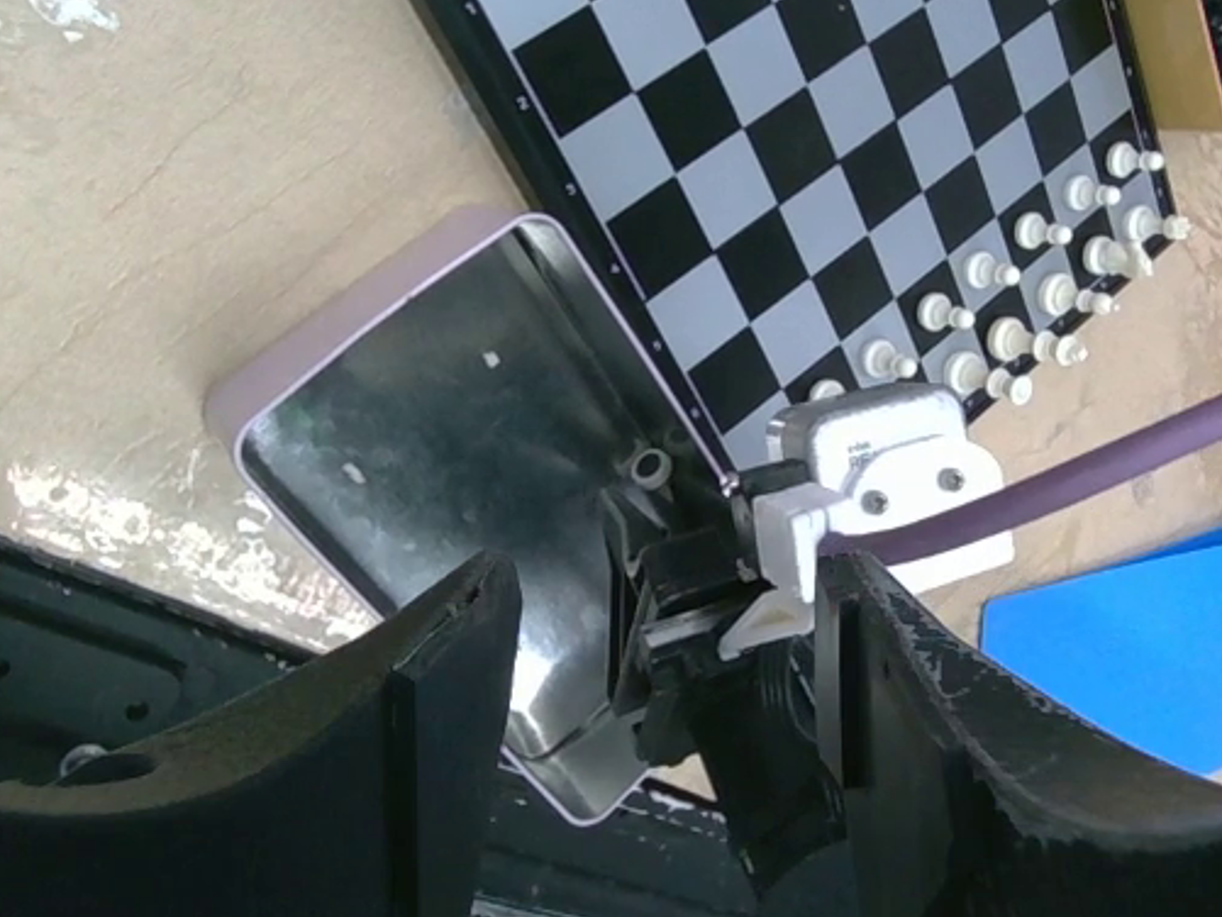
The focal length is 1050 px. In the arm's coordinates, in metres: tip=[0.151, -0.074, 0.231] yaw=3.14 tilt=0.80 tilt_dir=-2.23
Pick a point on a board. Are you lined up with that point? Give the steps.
Board: pixel (767, 1)
Where the gripper would land if lowered straight down: (334, 341)
Offset right in the image ≈ 0.150 m
Offset up in the image ≈ 0.111 m
Image right, in the arm's axes = (cos(yaw), sin(yaw)) = (cos(3.14), sin(3.14)) = (-1.000, 0.002)
Image up, in the arm's axes = (-sin(yaw), cos(yaw)) = (-0.002, -1.000)
Move = offset right × image right + offset up × image up = 0.150 × (-1.000, 0.002) + 0.111 × (-0.002, -1.000) = (-0.150, -0.111) m
Goal = tip + move = (0.151, -0.074) + (-0.150, -0.111) = (0.001, -0.185) m
Length of the move = √((-0.150)² + (-0.111)²) = 0.187 m
Lined up (within 0.02 m)? 0.187 ≥ 0.02, so no
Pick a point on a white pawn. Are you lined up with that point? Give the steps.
White pawn: pixel (945, 315)
Where the gripper would land if lowered straight down: (334, 341)
Offset right in the image ≈ 0.241 m
Offset up in the image ≈ -0.008 m (measured in the arm's xy plane; from this camera angle, the point appears above the landing spot)
Image right, in the arm's axes = (cos(yaw), sin(yaw)) = (cos(3.14), sin(3.14)) = (-1.000, 0.002)
Image up, in the arm's axes = (-sin(yaw), cos(yaw)) = (-0.002, -1.000)
Move = offset right × image right + offset up × image up = 0.241 × (-1.000, 0.002) + (-0.008) × (-0.002, -1.000) = (-0.241, 0.008) m
Goal = tip + move = (0.151, -0.074) + (-0.241, 0.008) = (-0.090, -0.066) m
Length of the move = √((-0.241)² + 0.008²) = 0.241 m
Lined up (within 0.02 m)? 0.241 ≥ 0.02, so no
